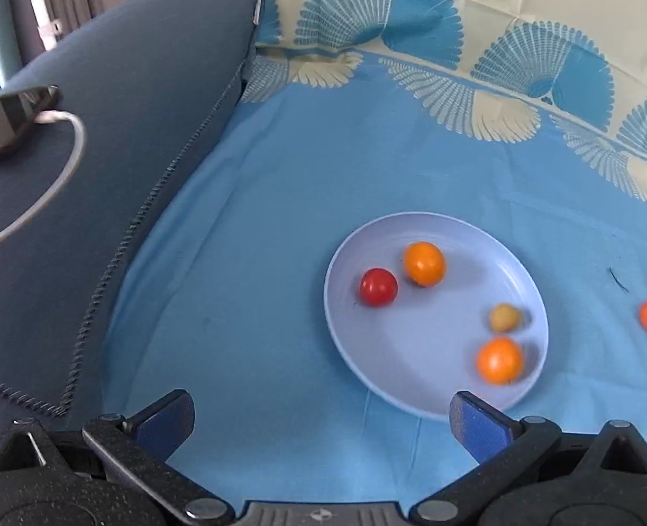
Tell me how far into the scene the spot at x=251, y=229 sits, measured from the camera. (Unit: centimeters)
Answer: 35.6 cm.
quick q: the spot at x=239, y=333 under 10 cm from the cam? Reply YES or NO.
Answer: NO.
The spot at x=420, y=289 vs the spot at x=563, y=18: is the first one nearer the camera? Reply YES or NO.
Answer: YES.
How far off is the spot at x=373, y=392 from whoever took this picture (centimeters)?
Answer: 27.3 cm.
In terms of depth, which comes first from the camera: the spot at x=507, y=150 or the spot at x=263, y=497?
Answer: The spot at x=263, y=497.
